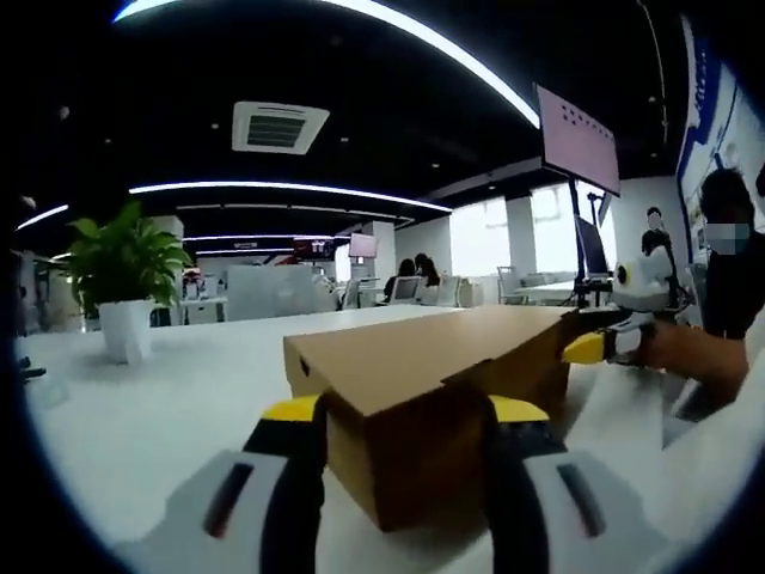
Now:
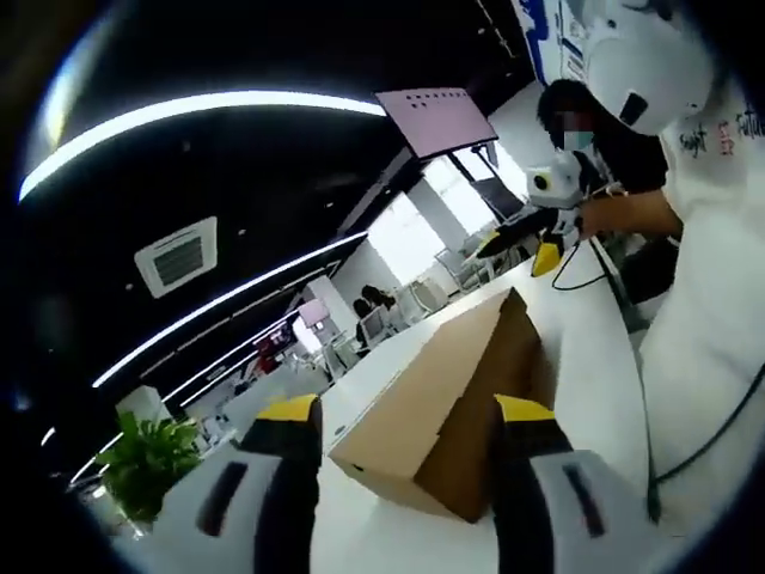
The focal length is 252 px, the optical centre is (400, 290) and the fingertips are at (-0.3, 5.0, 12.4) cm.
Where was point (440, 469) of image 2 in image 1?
[395, 437]
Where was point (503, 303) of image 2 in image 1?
[557, 320]
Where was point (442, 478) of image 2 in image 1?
[391, 451]
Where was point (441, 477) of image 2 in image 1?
[391, 448]
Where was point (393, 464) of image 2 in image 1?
[350, 387]
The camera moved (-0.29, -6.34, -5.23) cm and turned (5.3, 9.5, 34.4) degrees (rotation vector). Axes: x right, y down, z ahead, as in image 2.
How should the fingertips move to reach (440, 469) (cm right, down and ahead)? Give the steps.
Same point in image 1: (395, 437)
Lens distortion: too large to triangulate
Depth: about 14.6 cm
Right of the camera: about 2.9 cm
Down from the camera: about 12.8 cm
From the fingertips = (right, down, depth) - fingertips = (2.9, 12.8, 14.6) - (-0.3, 5.0, 12.4) = (3.2, 7.8, 2.2) cm
Between the fingers? no
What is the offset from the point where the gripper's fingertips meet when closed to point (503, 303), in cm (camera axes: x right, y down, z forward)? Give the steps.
Same point in image 1: (557, 320)
Lens distortion: too large to triangulate
Depth: about 31.8 cm
Right of the camera: about 13.8 cm
Down from the camera: about 1.6 cm
From the fingertips = (right, down, depth) - fingertips = (13.8, 1.6, 31.8) - (-0.3, 5.0, 12.4) = (14.1, -3.4, 19.4) cm
Between the fingers? no
